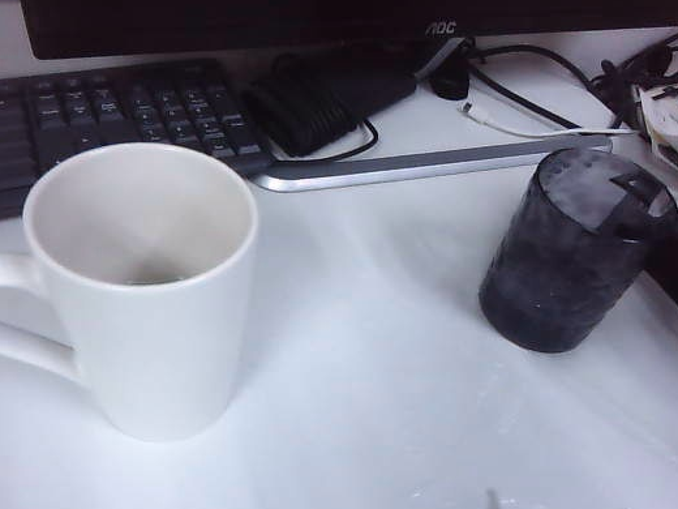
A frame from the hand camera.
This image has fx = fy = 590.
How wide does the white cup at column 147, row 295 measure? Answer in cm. about 10 centimeters
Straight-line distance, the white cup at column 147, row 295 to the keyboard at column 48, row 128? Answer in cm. about 26 centimeters
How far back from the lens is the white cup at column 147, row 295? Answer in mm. about 201 millimeters
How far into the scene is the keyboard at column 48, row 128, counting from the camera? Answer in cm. about 40 centimeters
